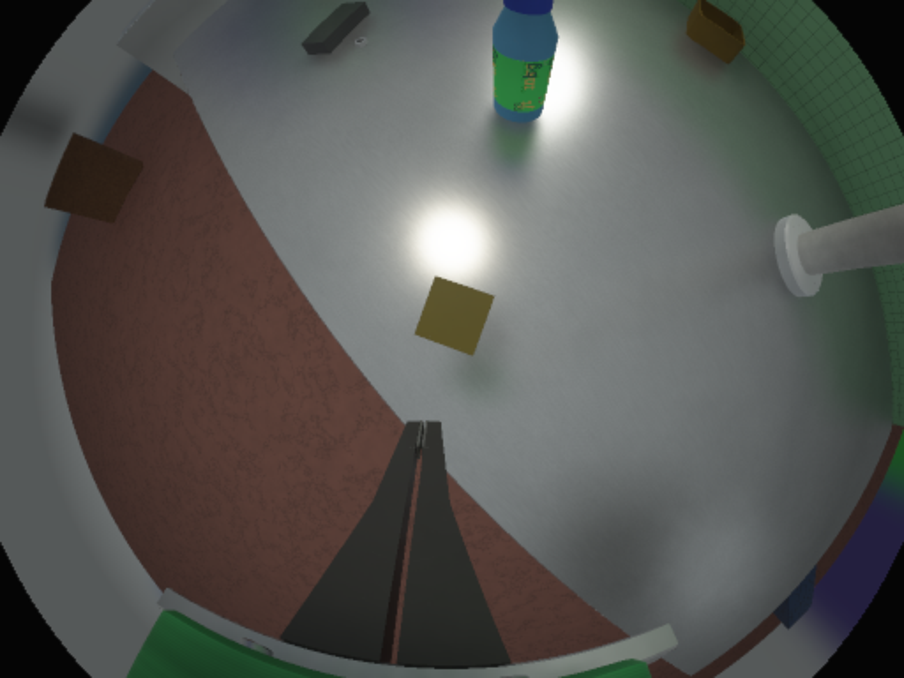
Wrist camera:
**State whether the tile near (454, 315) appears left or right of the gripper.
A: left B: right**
B

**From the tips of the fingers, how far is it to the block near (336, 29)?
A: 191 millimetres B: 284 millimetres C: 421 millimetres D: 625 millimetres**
C

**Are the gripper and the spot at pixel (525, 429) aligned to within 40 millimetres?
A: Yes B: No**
B

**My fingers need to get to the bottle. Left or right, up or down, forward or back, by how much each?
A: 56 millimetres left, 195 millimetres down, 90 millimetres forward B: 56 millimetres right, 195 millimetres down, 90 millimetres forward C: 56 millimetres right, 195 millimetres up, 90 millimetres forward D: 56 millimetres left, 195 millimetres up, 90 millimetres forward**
C

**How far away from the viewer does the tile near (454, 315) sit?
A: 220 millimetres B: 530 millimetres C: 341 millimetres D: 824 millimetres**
A

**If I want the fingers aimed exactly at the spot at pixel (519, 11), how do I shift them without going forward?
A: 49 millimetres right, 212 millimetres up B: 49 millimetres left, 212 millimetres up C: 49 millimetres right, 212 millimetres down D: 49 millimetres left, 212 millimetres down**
A

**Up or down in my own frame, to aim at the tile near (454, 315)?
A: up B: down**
A

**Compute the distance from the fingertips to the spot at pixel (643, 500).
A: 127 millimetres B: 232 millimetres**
B

